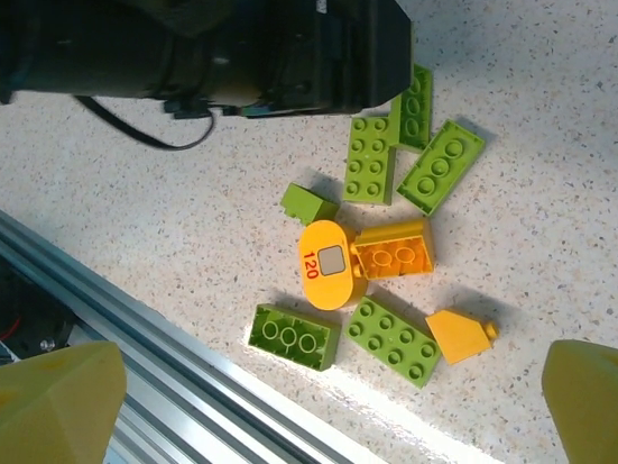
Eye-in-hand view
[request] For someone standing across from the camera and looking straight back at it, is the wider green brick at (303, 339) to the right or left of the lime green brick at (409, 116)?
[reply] right
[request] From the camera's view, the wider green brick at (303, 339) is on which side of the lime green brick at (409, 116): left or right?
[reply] left
